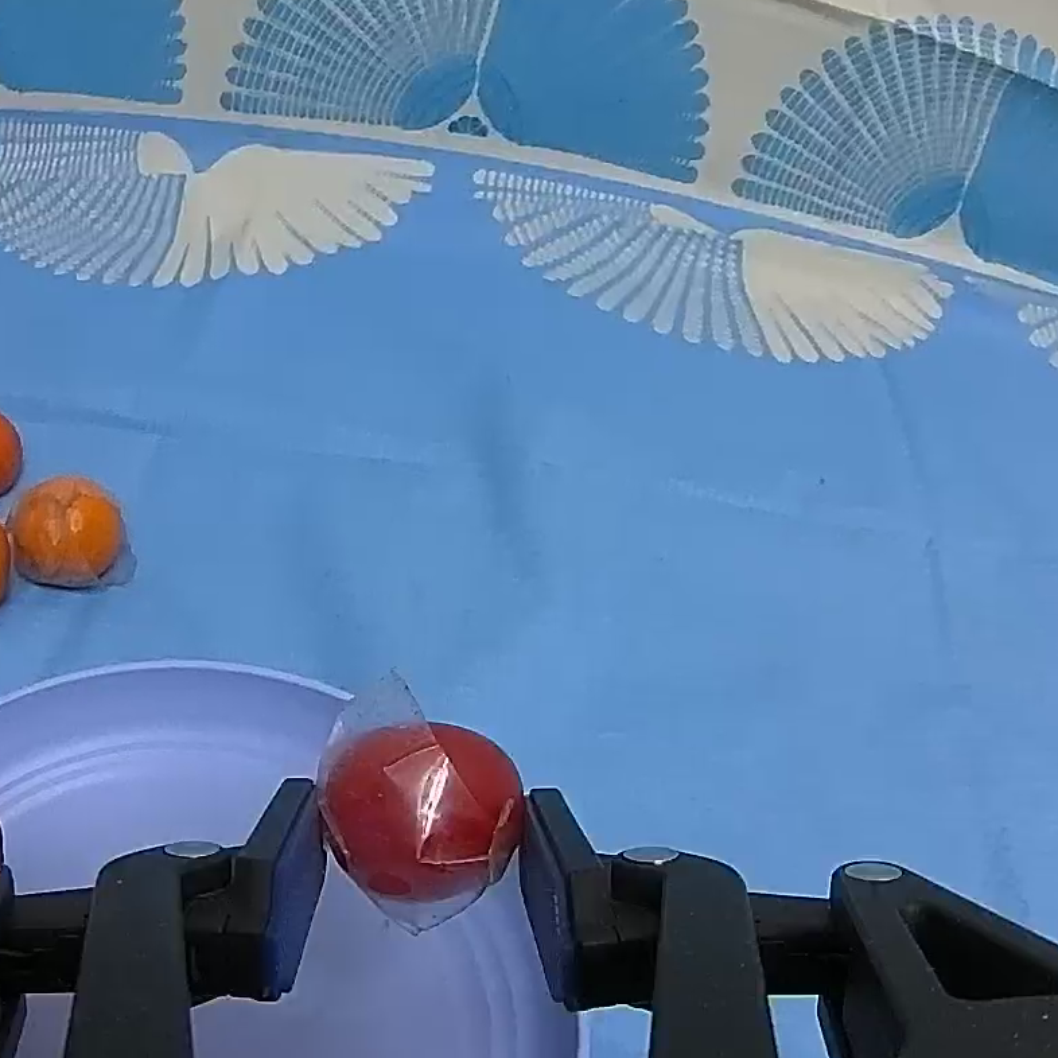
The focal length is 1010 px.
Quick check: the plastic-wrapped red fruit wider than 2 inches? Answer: No
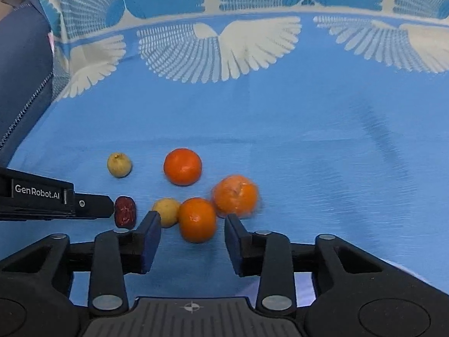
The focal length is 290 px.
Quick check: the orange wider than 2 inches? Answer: No
